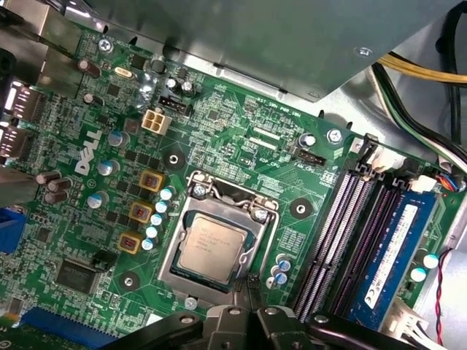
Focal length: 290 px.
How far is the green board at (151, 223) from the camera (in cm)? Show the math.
Real span ≈ 15.7 cm
Endpoints: (110, 333), (208, 76)
Span in pixels = √((208 - 110)² + (333 - 76)²) = 275 px
Depth = focal length × real span / span in pixels = 290 × 15.7 / 275 = 16.6 cm
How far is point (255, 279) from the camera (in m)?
0.15
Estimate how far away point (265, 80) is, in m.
0.16
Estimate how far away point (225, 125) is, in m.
0.16
